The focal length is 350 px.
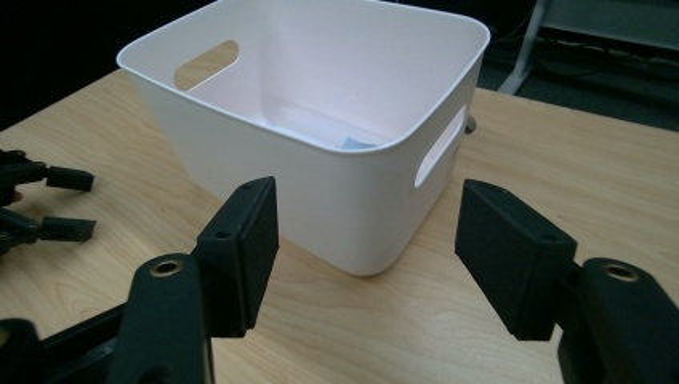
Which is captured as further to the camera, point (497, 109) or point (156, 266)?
point (497, 109)

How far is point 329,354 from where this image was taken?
25.1 centimetres

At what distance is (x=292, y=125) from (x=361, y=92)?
0.331ft

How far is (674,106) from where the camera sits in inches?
55.18

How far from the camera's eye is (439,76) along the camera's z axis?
30.4cm

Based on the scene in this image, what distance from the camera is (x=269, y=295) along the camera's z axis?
0.936 feet

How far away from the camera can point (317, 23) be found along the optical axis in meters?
0.35

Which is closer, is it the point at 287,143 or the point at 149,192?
the point at 287,143

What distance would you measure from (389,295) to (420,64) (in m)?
0.20

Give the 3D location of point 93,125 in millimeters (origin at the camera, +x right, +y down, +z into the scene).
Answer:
(-337, -91, 475)

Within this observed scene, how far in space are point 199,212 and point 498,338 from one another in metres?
0.29

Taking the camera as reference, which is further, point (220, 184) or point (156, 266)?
point (220, 184)

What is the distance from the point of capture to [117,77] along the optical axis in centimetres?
56.1

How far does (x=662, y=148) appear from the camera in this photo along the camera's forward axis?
360 mm

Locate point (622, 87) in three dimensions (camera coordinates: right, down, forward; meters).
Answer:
(1.240, -0.458, 1.512)

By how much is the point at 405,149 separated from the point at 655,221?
275 millimetres

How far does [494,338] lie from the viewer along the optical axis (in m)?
0.25

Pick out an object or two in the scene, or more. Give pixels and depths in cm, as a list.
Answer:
- white bin (321, 151): 17.9 cm
